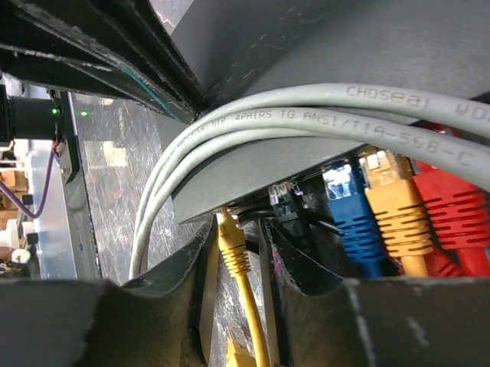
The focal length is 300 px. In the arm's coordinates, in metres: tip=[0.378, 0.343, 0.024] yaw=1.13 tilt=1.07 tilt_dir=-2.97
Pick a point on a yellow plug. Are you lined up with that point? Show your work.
Yellow plug: at (233, 246)
Going straight down, the gripper lands at: (239, 226)
Error right in the picture ~ 0.000 m
Error up in the picture ~ -0.010 m
Picture right, in the arm's axes = (cos(yaw), sin(yaw)) = (cos(1.13), sin(1.13)) = (0.427, 0.904)
Picture up, in the arm's axes = (-sin(yaw), cos(yaw)) = (-0.904, 0.427)
Move = error right * picture right + error up * picture up = 0.000 * (0.427, 0.904) + (-0.010) * (-0.904, 0.427) = (0.009, -0.004) m
New position = tip + move = (0.378, 0.343) + (0.009, -0.004) = (0.387, 0.339) m
Length of the move = sqrt(0.009**2 + (-0.004)**2) = 0.010 m
Lined up (within 0.02 m)? 0.010 < 0.02, so yes
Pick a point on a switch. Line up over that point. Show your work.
Switch: at (321, 45)
Going straight down, the gripper lands at: (239, 226)
Error right in the picture ~ 0.055 m
Error up in the picture ~ 0.068 m
Picture right, in the arm's axes = (cos(yaw), sin(yaw)) = (cos(1.13), sin(1.13)) = (0.427, 0.904)
Picture up, in the arm's axes = (-sin(yaw), cos(yaw)) = (-0.904, 0.427)
Move = error right * picture right + error up * picture up = 0.055 * (0.427, 0.904) + 0.068 * (-0.904, 0.427) = (-0.038, 0.079) m
New position = tip + move = (0.378, 0.343) + (-0.038, 0.079) = (0.340, 0.422) m
Length of the move = sqrt((-0.038)**2 + 0.079**2) = 0.088 m
Already lined up (within 0.02 m)? 0.088 >= 0.02, so no
